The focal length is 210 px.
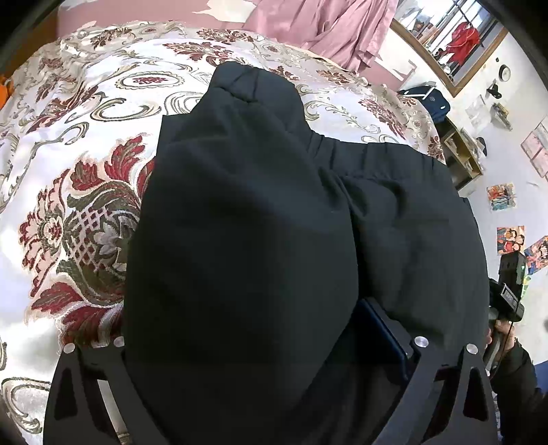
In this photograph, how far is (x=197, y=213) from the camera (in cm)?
8.9

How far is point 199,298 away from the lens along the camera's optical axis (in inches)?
3.04

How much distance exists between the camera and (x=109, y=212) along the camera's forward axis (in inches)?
3.84

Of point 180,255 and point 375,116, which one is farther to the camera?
point 375,116

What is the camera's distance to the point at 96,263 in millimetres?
85

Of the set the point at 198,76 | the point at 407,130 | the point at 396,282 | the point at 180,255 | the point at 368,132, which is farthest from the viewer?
the point at 407,130

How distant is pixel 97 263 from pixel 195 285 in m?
0.06

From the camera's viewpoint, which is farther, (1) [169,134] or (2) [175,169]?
(1) [169,134]

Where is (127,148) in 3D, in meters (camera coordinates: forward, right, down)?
(0.116, -0.101, -0.063)

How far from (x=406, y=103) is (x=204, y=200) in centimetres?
129.6

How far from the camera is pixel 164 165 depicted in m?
0.10

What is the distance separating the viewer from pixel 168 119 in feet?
0.47

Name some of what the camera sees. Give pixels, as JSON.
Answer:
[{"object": "floral bedspread", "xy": [68, 205]}]

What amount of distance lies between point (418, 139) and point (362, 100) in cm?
68.5

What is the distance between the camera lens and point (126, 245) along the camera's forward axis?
10.1cm

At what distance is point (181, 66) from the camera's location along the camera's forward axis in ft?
0.68

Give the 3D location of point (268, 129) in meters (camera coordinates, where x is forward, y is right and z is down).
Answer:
(0.123, -0.001, -0.069)

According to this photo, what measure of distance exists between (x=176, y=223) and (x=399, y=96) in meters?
1.34
